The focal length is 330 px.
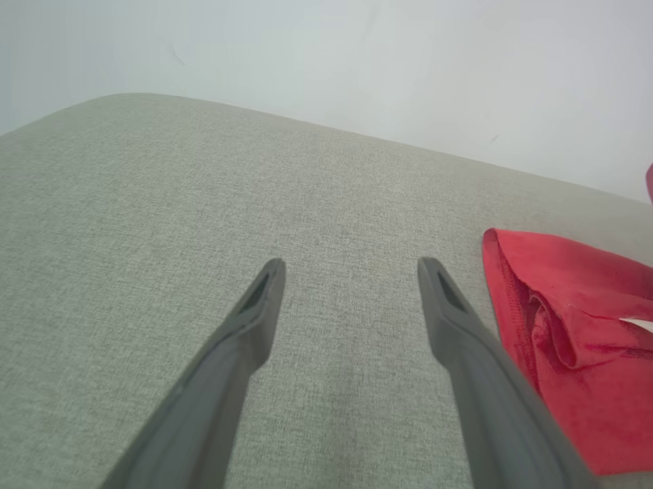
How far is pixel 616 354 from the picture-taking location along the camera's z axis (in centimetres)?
17.7

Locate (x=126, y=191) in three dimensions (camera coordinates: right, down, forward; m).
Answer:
(-0.151, -0.040, 0.255)

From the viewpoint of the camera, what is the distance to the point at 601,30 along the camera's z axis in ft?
1.641

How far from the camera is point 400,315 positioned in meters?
0.201

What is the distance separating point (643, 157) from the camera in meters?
0.597

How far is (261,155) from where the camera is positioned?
33.1cm

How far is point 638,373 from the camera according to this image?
0.174 metres

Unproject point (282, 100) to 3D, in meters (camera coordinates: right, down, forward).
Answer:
(-0.080, -0.266, 0.616)

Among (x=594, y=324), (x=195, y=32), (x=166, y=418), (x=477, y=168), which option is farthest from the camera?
(x=195, y=32)

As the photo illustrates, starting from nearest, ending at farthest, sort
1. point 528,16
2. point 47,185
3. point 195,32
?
point 47,185 < point 528,16 < point 195,32

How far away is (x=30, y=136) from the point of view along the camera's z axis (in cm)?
31.9

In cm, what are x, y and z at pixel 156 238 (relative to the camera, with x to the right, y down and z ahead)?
(-11.2, -0.4, 22.2)

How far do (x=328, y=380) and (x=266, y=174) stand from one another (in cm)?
19.5

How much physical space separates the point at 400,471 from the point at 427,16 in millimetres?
623

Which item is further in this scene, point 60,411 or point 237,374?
point 60,411

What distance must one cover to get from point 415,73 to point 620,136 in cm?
42.0

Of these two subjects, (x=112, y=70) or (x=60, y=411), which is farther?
(x=112, y=70)

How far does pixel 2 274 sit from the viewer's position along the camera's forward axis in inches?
7.36

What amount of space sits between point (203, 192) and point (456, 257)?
20.4cm

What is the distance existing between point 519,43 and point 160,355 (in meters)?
0.672

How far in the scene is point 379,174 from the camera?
336mm

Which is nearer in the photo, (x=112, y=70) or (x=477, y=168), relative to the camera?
(x=477, y=168)

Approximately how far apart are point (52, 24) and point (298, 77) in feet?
1.428
